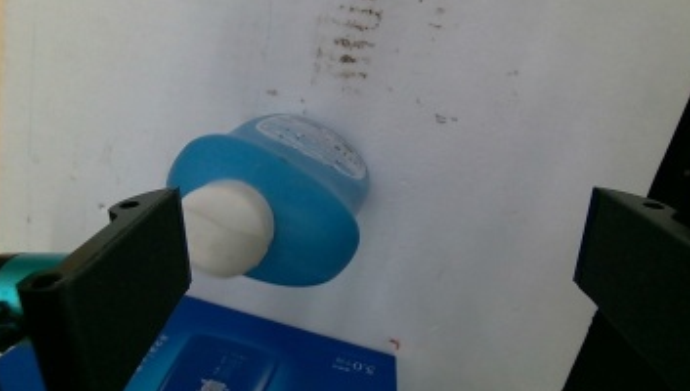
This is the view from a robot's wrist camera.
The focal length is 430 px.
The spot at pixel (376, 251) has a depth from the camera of 33.9 cm.
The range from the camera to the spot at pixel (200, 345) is 30.3 cm.
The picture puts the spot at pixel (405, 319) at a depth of 35.0 cm.
